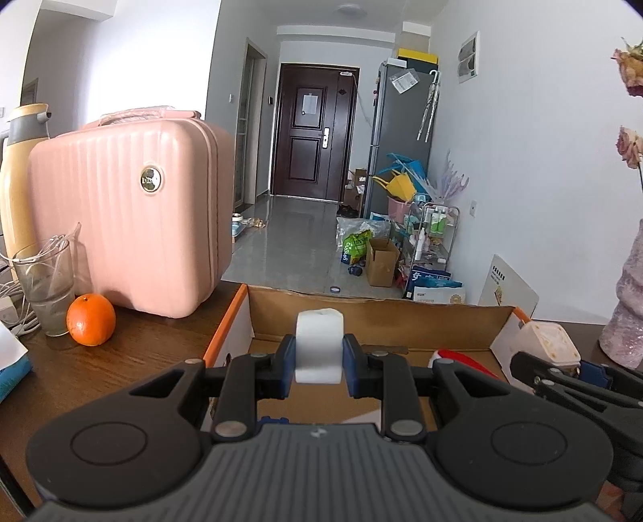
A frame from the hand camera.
<question>Of pixel (x=392, y=19) and pixel (x=283, y=27), which one is farther from the camera?</question>
<answer>pixel (x=283, y=27)</answer>
<question>I'm wondering how far pixel (x=392, y=19) is from pixel (x=142, y=126). Round it.</question>
<answer>about 3.9 m</answer>
<question>farther from camera: pixel (x=490, y=103) or pixel (x=534, y=213)?</question>
<answer>pixel (x=490, y=103)</answer>
<question>What's the camera's distance to pixel (x=318, y=58)? Round it.</question>
<answer>about 3.6 m</answer>
<question>Please tell me whether pixel (x=185, y=50) or pixel (x=142, y=126) is farther from the camera.</question>
<answer>pixel (x=185, y=50)</answer>
